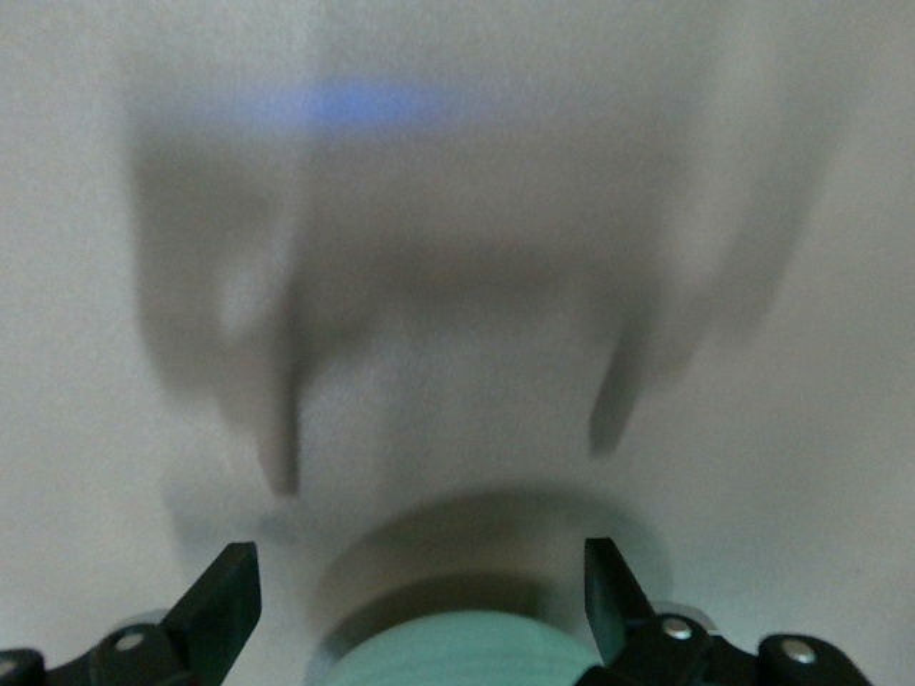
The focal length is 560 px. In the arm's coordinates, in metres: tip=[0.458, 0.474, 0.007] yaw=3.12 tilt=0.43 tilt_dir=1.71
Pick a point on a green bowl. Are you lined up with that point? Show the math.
Green bowl: at (471, 655)
Going straight down, the gripper lands at: (423, 514)
Offset right in the picture ≈ 0.012 m
Offset up in the picture ≈ -0.027 m
Picture right, in the arm's axes = (cos(yaw), sin(yaw)) = (cos(3.12), sin(3.12)) = (-1.000, 0.022)
Picture up, in the arm's axes = (-sin(yaw), cos(yaw)) = (-0.022, -1.000)
Move = offset right × picture right + offset up × picture up = 0.012 × (-1.000, 0.022) + (-0.027) × (-0.022, -1.000) = (-0.011, 0.027) m
Target = tip + move = (0.458, 0.474) + (-0.011, 0.027) = (0.447, 0.501) m
Length of the move = √((-0.011)² + 0.027²) = 0.029 m
Lined up (within 0.02 m)? 0.029 ≥ 0.02, so no
